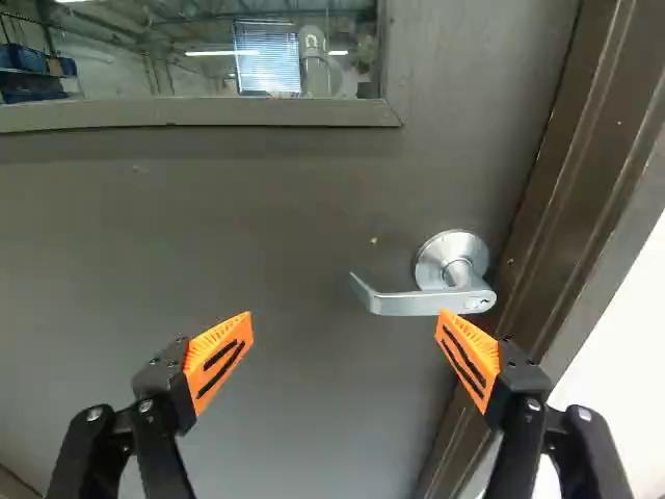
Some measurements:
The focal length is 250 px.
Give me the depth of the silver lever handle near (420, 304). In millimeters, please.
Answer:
about 233 millimeters
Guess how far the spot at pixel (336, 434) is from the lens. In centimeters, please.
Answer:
about 44.8 centimeters
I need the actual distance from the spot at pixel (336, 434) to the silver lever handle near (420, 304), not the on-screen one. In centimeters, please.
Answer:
about 35.9 centimeters
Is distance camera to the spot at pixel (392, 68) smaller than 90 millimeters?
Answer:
no
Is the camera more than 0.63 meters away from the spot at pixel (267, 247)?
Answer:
no
